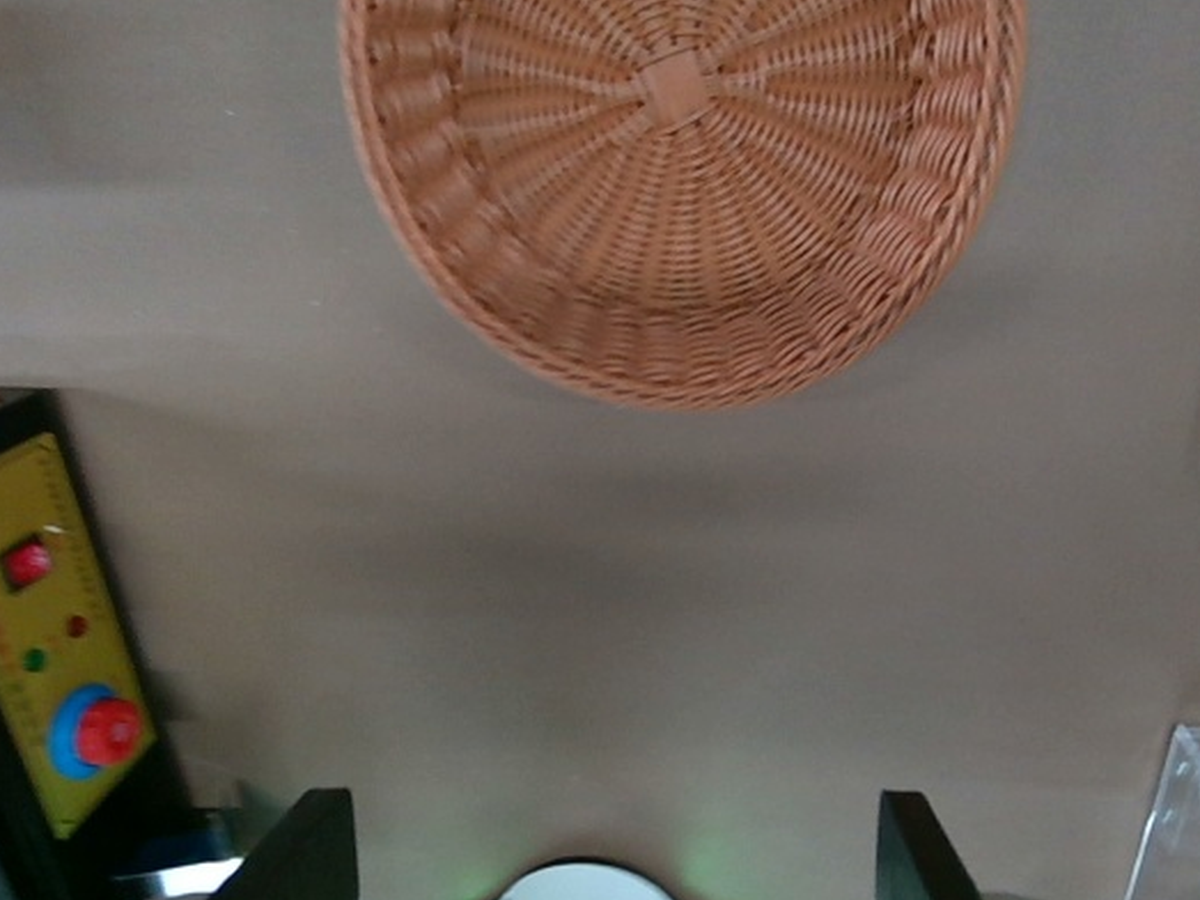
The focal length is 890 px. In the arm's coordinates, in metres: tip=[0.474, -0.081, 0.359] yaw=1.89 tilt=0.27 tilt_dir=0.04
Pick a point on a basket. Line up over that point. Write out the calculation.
Basket: pixel (680, 175)
Spot straight below the gripper: (708, 365)
Error right in the picture ~ -0.015 m
Error up in the picture ~ 0.088 m
Picture right, in the arm's axes = (cos(yaw), sin(yaw)) = (cos(1.89), sin(1.89)) = (-0.314, 0.949)
Picture up, in the arm's axes = (-sin(yaw), cos(yaw)) = (-0.949, -0.314)
Move = error right * picture right + error up * picture up = -0.015 * (-0.314, 0.949) + 0.088 * (-0.949, -0.314) = (-0.079, -0.042) m
New position = tip + move = (0.474, -0.081) + (-0.079, -0.042) = (0.395, -0.123) m
Length of the move = sqrt((-0.079)**2 + (-0.042)**2) = 0.089 m
Already lined up (within 0.02 m)? 0.089 >= 0.02, so no
